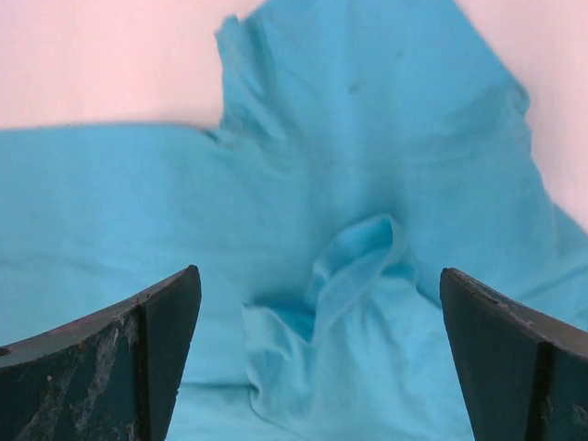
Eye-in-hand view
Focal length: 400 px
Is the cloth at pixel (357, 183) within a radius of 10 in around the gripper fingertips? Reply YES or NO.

YES

